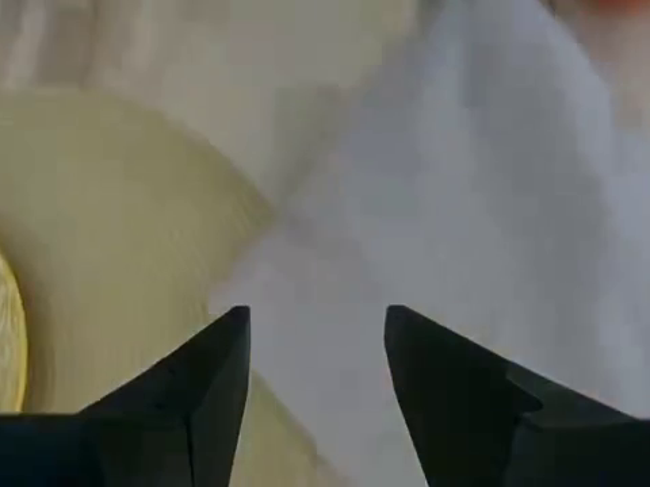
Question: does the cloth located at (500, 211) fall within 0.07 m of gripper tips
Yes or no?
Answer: No.

